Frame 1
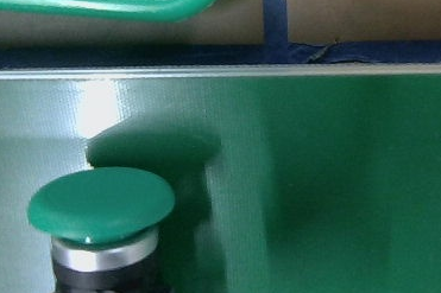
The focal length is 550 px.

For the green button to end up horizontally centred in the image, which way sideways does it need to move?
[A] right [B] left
[A] right
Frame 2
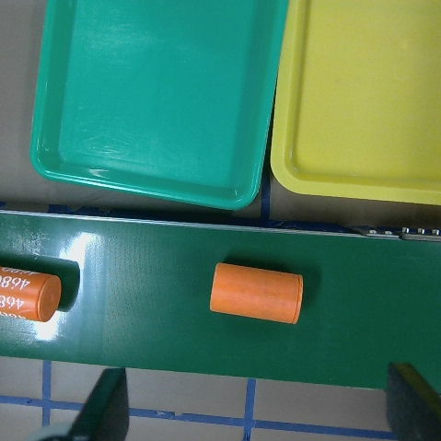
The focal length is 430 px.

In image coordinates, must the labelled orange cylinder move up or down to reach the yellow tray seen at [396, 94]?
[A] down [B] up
[B] up
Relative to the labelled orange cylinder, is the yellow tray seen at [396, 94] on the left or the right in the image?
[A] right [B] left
[A] right
